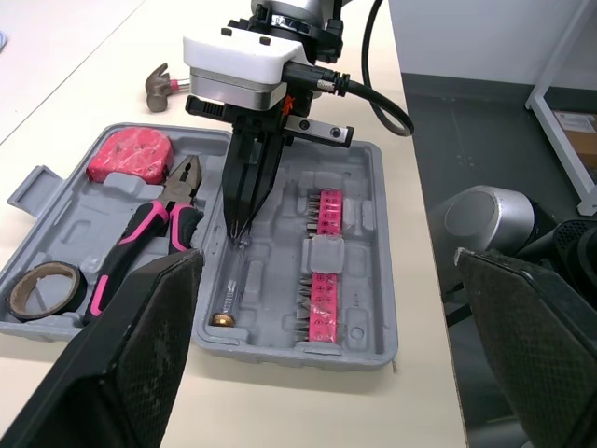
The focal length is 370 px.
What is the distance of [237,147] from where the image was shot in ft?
0.778

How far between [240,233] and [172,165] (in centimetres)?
11.5

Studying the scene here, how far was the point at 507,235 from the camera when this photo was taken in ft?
1.179

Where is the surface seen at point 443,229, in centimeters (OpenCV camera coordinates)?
(16.1, 0.5, 41.0)

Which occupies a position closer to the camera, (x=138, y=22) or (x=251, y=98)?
(x=251, y=98)

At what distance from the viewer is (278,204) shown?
276 millimetres

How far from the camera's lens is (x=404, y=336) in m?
0.232

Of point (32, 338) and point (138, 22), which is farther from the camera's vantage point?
point (138, 22)

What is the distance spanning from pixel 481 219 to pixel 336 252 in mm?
207

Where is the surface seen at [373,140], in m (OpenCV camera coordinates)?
(0.072, -0.083, 0.359)

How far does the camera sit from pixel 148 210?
26.2cm

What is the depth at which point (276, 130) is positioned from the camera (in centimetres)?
21.8

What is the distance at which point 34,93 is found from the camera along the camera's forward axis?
400 mm

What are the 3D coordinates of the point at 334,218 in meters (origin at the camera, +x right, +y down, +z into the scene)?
(0.025, -0.004, 0.266)

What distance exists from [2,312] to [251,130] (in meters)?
0.184

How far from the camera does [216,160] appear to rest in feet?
0.995

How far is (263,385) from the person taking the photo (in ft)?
0.685

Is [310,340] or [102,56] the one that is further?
[102,56]

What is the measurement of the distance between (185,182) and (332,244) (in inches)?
5.00

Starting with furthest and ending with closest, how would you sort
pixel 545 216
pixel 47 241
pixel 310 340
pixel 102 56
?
pixel 102 56, pixel 545 216, pixel 47 241, pixel 310 340

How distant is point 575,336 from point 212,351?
0.179 meters

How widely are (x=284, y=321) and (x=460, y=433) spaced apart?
0.115 metres

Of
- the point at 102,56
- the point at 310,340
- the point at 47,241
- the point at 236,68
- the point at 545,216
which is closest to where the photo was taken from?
the point at 236,68
